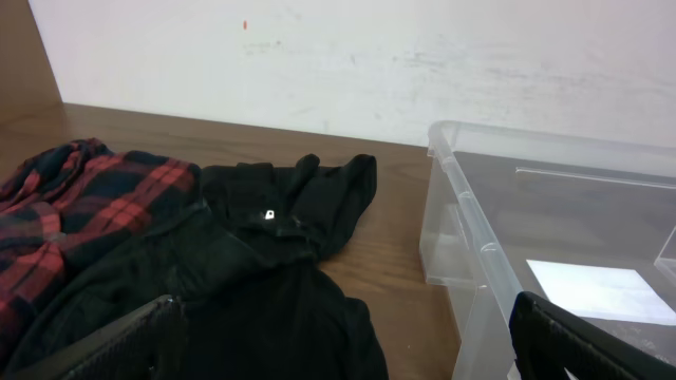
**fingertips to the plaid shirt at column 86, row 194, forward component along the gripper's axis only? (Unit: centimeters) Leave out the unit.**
21.9

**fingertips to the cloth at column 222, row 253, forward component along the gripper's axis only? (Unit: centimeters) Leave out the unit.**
13.4

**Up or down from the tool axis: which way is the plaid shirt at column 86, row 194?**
down

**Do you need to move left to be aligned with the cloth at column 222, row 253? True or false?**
true

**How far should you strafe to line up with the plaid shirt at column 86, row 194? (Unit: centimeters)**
left: 24.3

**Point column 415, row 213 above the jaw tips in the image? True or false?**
true

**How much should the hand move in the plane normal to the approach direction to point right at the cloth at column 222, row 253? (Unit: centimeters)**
left: 8.6 / down: 7.9

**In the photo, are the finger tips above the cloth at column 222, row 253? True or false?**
false

